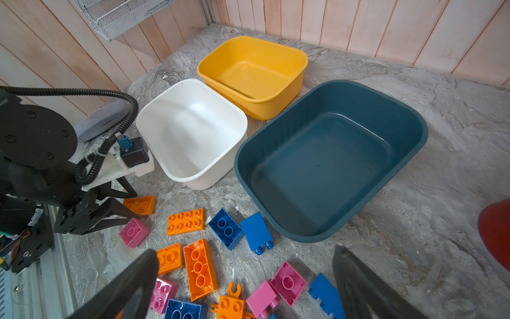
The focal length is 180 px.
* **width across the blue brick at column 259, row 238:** 3.1 cm
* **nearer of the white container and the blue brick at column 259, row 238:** the blue brick
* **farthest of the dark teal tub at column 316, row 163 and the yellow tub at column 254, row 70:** the yellow tub
